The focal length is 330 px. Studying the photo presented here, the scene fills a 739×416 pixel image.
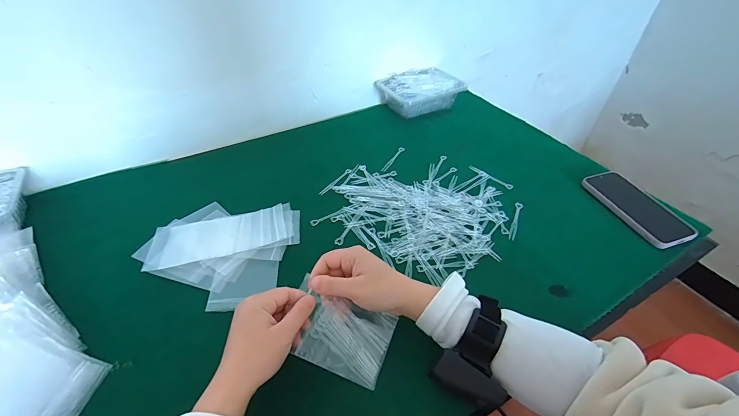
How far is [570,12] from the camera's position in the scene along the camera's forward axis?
3.096 ft

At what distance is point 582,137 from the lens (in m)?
1.44

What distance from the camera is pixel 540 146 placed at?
0.66 m

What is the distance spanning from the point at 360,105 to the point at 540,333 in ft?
1.97

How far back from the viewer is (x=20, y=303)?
0.34m

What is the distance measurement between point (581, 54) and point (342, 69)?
0.79 metres

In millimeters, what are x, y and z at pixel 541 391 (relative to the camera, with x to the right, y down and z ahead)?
(167, 178, 324)

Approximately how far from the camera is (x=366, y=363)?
36.0 cm

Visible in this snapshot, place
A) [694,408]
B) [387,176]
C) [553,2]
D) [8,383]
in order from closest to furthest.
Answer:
[694,408]
[8,383]
[387,176]
[553,2]

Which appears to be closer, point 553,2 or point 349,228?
point 349,228

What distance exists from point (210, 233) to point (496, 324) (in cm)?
39.9

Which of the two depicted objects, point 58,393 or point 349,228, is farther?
point 349,228

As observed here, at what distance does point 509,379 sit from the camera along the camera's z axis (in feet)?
1.09

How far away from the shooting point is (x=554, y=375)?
1.060ft

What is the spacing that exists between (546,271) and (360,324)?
0.27 m

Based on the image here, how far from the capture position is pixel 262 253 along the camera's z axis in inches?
18.35

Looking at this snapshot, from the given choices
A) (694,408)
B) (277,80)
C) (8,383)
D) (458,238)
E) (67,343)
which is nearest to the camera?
(694,408)

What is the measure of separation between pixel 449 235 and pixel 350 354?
0.737 feet

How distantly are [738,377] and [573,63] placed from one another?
88.2cm

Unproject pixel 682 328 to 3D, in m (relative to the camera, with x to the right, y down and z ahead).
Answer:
(1.077, 0.414, 1.150)

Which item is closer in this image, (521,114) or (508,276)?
(508,276)

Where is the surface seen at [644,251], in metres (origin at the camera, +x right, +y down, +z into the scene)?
(0.398, 0.063, 0.485)

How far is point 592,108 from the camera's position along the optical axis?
4.233 feet
